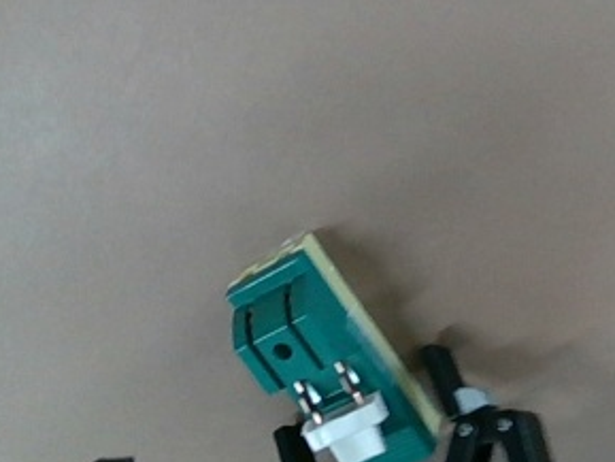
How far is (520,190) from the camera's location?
1.182 feet

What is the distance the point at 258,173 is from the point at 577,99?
149mm

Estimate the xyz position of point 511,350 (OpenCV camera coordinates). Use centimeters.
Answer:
(9.9, 5.8, 39.4)

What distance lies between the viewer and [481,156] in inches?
14.10

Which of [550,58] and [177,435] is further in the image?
[177,435]

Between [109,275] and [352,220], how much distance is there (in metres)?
0.128

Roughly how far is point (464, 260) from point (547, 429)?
101 millimetres

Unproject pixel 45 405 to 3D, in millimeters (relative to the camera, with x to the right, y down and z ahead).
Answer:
(-137, 92, 474)

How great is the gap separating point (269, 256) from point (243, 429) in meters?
0.107

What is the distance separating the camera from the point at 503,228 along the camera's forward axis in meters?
0.370

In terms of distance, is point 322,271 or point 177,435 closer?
point 322,271

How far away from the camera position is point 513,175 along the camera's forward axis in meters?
0.358

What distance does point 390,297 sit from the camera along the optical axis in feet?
1.305

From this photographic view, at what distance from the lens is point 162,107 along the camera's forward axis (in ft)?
1.265

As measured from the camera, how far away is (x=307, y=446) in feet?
1.294

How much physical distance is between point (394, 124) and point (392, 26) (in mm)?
43

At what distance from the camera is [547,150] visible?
35.0 centimetres

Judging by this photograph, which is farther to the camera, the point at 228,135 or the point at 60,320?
the point at 60,320

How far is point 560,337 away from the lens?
1.264ft

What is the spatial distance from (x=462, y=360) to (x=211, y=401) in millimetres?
134

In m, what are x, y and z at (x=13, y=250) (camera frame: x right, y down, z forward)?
(-0.143, 0.009, 0.437)

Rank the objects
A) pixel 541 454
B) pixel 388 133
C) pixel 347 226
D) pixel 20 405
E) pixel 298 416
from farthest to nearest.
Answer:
pixel 20 405 → pixel 298 416 → pixel 347 226 → pixel 388 133 → pixel 541 454

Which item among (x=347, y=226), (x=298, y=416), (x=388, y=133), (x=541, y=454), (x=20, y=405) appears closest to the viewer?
(x=541, y=454)
